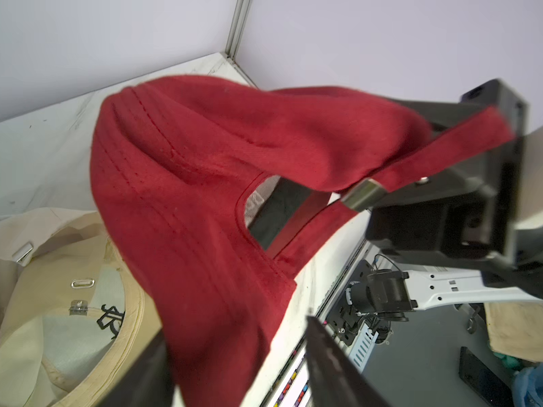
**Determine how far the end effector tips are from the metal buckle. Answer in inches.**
3.5 in

